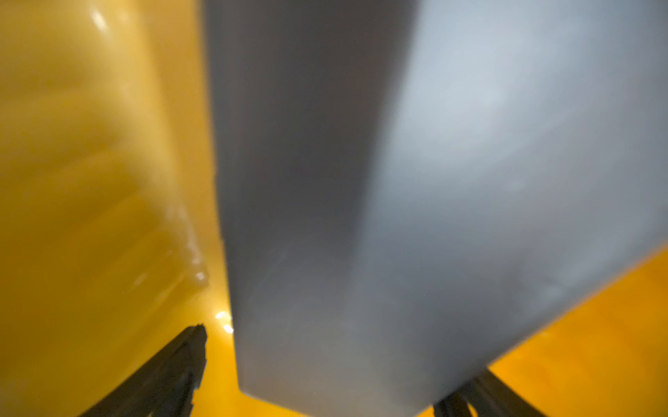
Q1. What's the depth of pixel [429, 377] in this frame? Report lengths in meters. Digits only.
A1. 0.072

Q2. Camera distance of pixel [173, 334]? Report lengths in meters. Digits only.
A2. 0.124

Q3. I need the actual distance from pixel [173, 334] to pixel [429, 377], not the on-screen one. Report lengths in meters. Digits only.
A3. 0.123

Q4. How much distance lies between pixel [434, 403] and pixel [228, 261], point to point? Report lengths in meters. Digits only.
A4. 0.081

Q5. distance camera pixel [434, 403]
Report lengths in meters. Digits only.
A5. 0.078

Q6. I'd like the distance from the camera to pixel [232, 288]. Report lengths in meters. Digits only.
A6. 0.069

